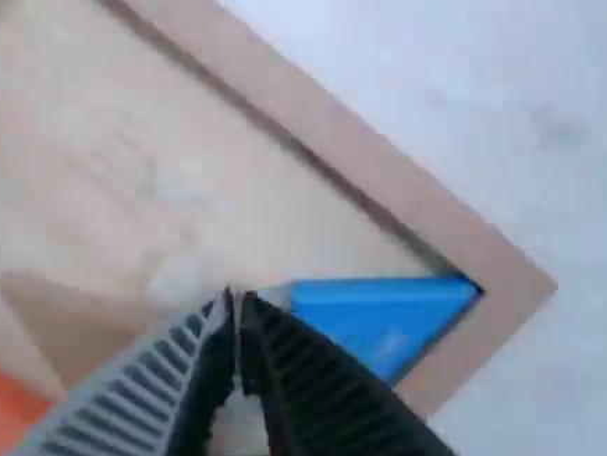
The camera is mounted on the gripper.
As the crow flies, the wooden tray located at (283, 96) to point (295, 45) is 1.0 centimetres.
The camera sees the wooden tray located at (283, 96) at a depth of 11.6 centimetres.
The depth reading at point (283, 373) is 10.3 centimetres.
